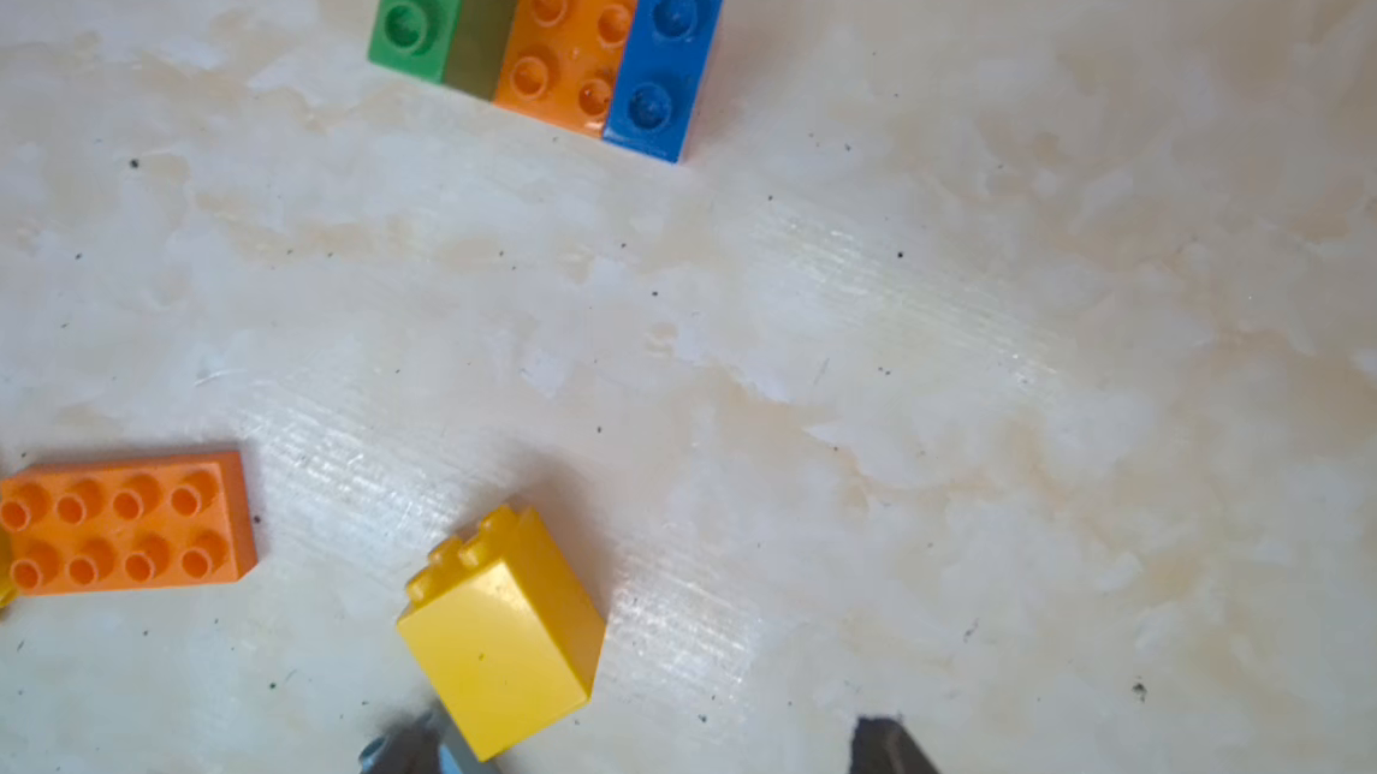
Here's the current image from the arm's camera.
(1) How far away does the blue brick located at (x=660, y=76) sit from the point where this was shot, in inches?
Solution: 6.1 inches
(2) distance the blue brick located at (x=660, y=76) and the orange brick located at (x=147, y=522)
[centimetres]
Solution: 17.7 centimetres
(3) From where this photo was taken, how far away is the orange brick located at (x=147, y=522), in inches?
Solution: 8.5 inches
